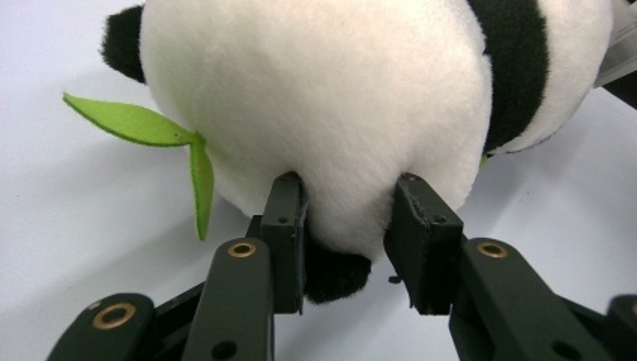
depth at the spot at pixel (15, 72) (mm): 160
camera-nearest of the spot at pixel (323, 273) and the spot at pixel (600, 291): spot at pixel (323, 273)
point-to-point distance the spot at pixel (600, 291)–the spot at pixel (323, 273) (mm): 202
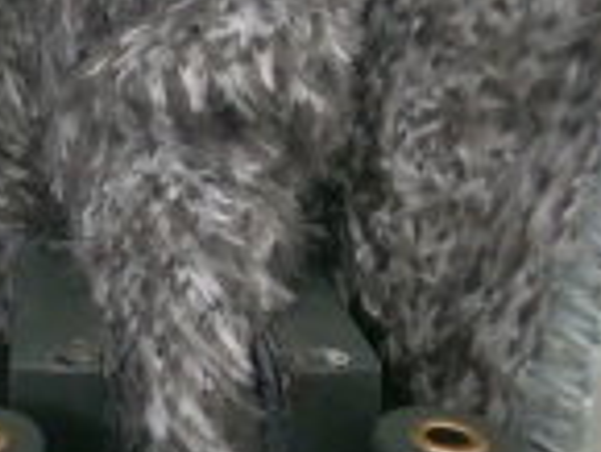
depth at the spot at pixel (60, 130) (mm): 86
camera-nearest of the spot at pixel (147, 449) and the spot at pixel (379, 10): spot at pixel (147, 449)
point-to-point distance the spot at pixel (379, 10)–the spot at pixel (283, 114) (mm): 27
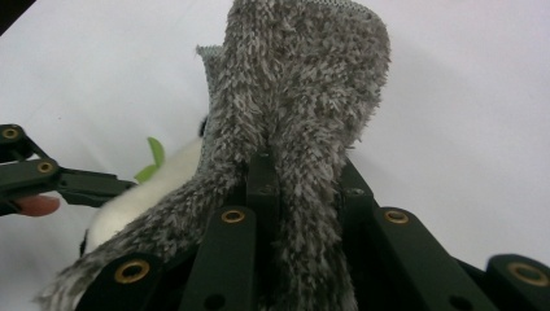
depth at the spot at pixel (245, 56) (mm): 114
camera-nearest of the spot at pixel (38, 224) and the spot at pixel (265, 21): spot at pixel (265, 21)
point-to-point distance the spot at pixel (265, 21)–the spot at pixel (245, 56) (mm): 18
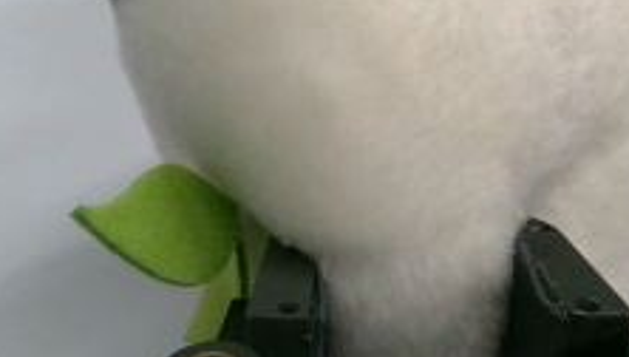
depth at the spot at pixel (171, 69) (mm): 83
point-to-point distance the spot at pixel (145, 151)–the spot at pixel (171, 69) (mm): 107
